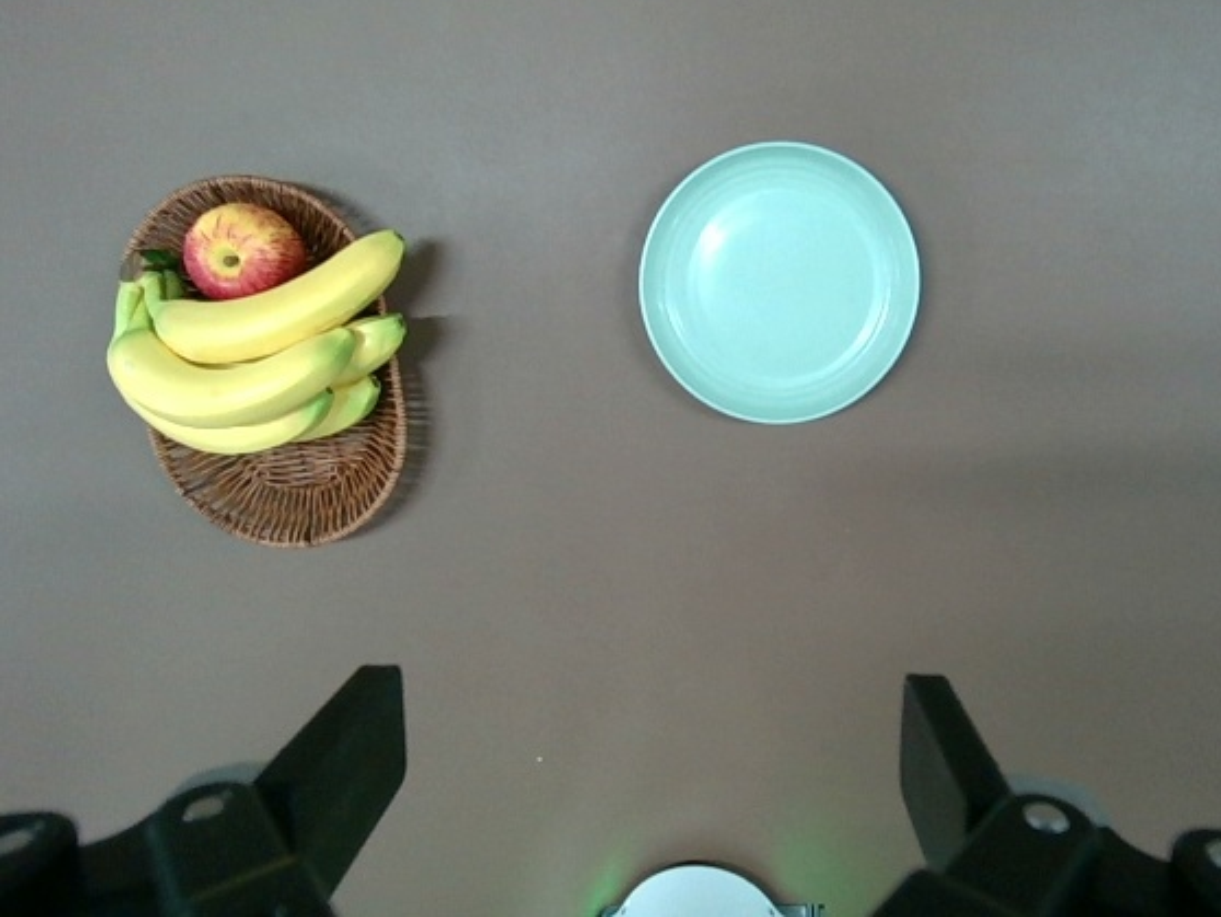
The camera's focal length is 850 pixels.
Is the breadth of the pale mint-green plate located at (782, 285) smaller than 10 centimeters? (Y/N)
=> N
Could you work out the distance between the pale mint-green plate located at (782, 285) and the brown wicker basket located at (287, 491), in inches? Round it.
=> approx. 17 inches
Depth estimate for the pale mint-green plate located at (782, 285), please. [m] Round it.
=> approx. 0.62 meters
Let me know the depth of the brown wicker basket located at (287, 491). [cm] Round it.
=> approx. 67 centimeters
